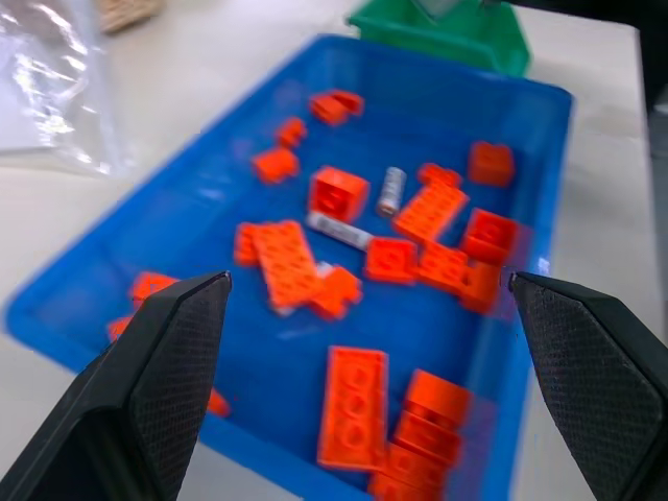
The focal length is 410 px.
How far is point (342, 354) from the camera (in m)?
0.223
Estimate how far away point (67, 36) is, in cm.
34.1
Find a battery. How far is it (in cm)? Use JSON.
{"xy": [388, 206], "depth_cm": 29.7}
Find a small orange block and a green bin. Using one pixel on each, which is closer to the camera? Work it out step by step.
Small orange block: at (353, 430), depth ≈ 19.9 cm
Green bin: at (392, 25), depth ≈ 36.4 cm
Depths: 19.9 < 36.4
Closer to the camera: small orange block
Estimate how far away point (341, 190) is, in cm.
28.3
